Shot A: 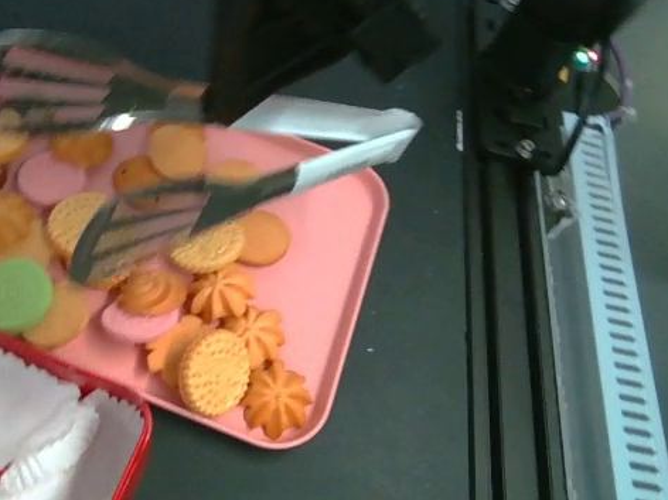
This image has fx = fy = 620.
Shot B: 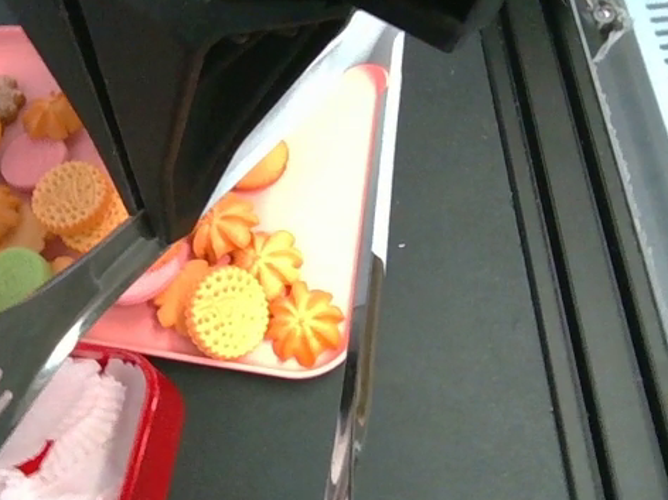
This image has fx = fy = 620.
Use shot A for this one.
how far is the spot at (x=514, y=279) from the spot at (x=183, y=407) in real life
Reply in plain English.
Straight-line distance, the spot at (x=183, y=407) to the spot at (x=514, y=279): 25 cm.
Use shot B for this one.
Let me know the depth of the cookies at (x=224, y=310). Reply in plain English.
By my estimate, the cookies at (x=224, y=310) are 31 cm from the camera.
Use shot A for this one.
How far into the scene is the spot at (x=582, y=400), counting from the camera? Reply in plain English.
Seen from the camera, the spot at (x=582, y=400) lies at a depth of 42 cm.
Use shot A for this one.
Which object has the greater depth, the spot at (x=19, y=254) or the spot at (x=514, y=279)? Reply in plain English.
Depth comparison of the spot at (x=19, y=254) and the spot at (x=514, y=279): the farther is the spot at (x=514, y=279).
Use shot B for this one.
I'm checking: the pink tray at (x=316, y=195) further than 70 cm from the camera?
Nope
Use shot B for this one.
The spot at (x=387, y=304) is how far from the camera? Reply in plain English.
By my estimate, the spot at (x=387, y=304) is 34 cm from the camera.
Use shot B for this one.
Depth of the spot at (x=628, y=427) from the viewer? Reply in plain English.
Measured from the camera, the spot at (x=628, y=427) is 32 cm away.
